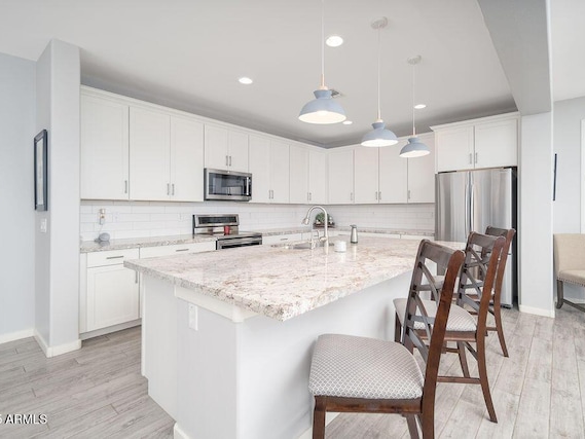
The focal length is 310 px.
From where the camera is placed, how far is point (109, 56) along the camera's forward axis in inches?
111

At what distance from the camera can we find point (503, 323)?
3191 mm

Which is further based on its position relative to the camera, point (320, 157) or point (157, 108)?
point (320, 157)

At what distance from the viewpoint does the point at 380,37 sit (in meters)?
2.39

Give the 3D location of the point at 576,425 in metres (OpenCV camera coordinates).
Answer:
(1.56, 1.13, 1.68)

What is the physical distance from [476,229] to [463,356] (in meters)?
2.23

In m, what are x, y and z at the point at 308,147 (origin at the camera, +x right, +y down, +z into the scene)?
(0.30, -1.28, 5.56)

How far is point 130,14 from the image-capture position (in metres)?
2.21

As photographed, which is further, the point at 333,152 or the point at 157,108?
the point at 333,152

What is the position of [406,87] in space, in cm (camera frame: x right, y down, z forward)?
(126, -145, 341)

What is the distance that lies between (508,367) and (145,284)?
2.62 meters

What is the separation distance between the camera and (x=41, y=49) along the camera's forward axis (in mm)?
2722

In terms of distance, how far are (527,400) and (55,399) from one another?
292 cm

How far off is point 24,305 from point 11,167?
125 centimetres

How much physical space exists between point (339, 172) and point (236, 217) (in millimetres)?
2136

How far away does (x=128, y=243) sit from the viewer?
3182 mm

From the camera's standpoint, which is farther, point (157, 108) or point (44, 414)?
point (157, 108)

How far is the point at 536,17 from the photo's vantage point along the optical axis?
166cm

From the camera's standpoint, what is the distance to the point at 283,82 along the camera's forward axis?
3312mm

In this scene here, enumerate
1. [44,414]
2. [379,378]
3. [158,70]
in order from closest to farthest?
[379,378] < [44,414] < [158,70]

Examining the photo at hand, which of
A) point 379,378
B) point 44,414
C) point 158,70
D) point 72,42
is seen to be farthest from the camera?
point 158,70

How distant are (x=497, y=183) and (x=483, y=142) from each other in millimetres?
610

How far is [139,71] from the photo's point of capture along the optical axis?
312 cm
